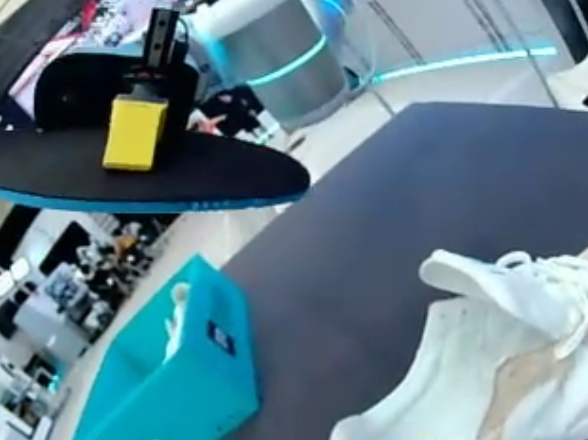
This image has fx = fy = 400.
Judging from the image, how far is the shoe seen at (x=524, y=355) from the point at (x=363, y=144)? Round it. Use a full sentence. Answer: The estimated distance from the point at (x=363, y=144) to the shoe seen at (x=524, y=355) is 94 cm.
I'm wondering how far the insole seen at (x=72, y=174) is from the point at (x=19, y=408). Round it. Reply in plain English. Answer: Straight-line distance, the point at (x=19, y=408) to the insole seen at (x=72, y=174): 663 cm.
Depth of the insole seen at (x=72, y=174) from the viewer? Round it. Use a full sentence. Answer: The insole seen at (x=72, y=174) appears at a camera distance of 15 cm.
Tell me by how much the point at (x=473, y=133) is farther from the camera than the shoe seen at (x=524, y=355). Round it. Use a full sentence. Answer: The range offset of the point at (x=473, y=133) beyond the shoe seen at (x=524, y=355) is 50 cm.
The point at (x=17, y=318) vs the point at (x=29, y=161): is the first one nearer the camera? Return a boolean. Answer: false
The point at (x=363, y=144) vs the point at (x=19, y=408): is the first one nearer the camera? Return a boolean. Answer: true
